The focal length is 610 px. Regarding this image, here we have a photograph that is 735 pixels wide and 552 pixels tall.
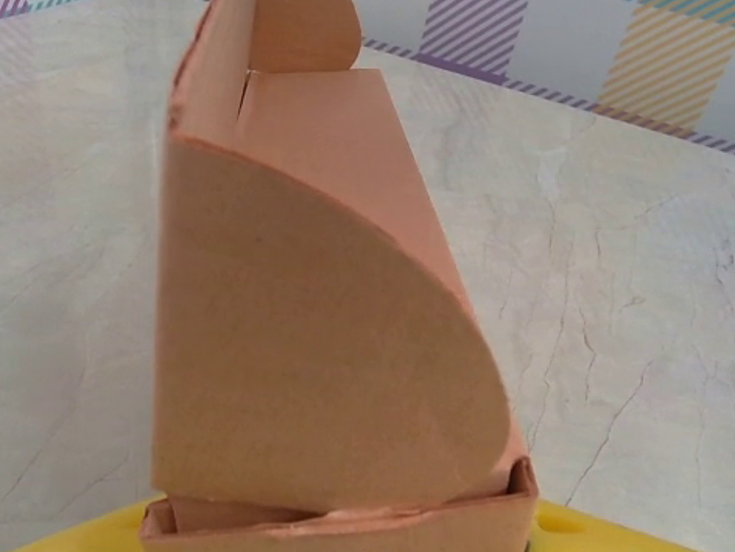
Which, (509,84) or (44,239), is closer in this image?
(44,239)

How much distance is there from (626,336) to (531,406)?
74 mm

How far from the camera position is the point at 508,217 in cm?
34.7

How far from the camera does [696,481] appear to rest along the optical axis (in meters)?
0.22

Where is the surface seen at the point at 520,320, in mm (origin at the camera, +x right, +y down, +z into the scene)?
(68, 20, 274)

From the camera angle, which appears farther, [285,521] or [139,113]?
[139,113]

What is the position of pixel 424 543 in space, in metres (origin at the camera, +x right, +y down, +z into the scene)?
(0.006, 0.027, 0.062)

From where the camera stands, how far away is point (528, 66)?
583 mm

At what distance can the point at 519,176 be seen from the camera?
1.284 ft

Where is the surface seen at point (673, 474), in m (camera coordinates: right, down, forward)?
(0.109, 0.071, 0.217)

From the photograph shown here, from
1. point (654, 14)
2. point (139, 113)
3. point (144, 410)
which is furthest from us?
point (654, 14)

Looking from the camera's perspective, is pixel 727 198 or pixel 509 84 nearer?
pixel 727 198

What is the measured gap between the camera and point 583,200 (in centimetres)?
38.0

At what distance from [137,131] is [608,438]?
0.29 metres

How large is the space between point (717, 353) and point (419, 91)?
0.30 meters

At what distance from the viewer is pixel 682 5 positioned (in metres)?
0.52

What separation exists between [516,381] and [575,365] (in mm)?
32

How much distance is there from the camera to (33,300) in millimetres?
230

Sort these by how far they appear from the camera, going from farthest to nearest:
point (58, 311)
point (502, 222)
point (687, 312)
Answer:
point (502, 222)
point (687, 312)
point (58, 311)

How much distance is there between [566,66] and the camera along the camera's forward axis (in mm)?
572

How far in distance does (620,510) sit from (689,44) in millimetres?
466

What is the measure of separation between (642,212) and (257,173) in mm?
382

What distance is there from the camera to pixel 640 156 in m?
0.45
